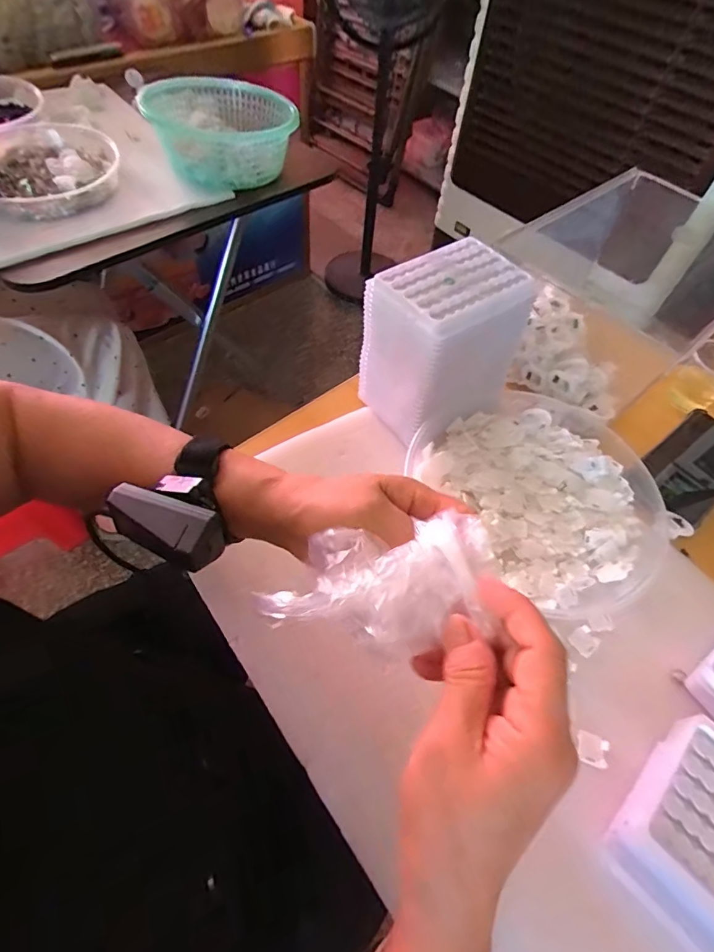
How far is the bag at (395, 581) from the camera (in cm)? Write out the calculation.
Edge pixels: (259, 611), (493, 571)
True size ≈ 12.3 cm
Size in pixels = √((493 - 259)² + (611 - 571)²) = 237 px
Focal length ≈ 460 px
Depth = focal length · true size / size in pixels = 460 · 12.3 / 237 = 23.9 cm
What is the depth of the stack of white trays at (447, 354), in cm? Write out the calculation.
Edge pixels: (445, 246), (444, 428)
True size ≈ 17.9 cm
Size in pixels = √((445 - 444)² + (428 - 246)²) = 182 px
Depth = focal length · true size / size in pixels = 460 · 17.9 / 182 = 45.2 cm
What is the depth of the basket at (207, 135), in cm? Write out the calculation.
Edge pixels: (139, 112), (299, 112)
True size ≈ 26.0 cm
Size in pixels = 299 - 139 = 160 px
Depth = focal length · true size / size in pixels = 460 · 26.0 / 160 = 74.8 cm
